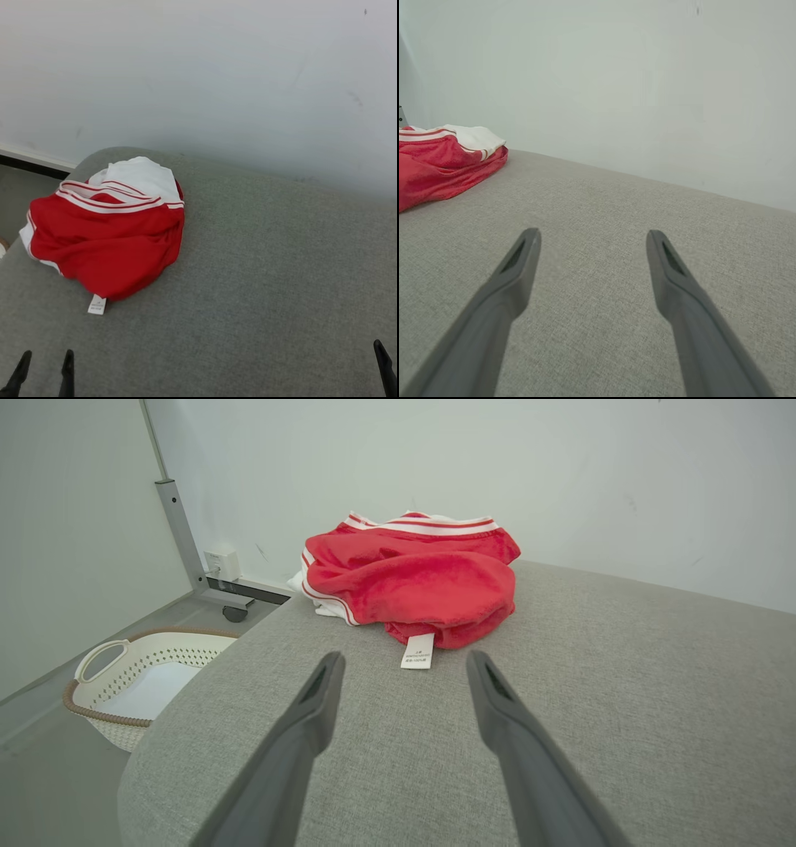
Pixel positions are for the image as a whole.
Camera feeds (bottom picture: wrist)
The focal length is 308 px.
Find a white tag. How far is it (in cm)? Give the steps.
Position in the image: (418, 650)
Edge pixels: (415, 669), (418, 636)
Apparent size = √((418 - 415)² + (669 - 636)²) = 33 px
Real size ≈ 2.8 cm
Depth = focal length · real size / apparent size = 308 · 2.8 / 33 = 26.1 cm
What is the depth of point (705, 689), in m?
0.227
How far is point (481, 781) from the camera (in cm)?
17.9
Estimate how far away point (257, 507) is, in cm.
83.2
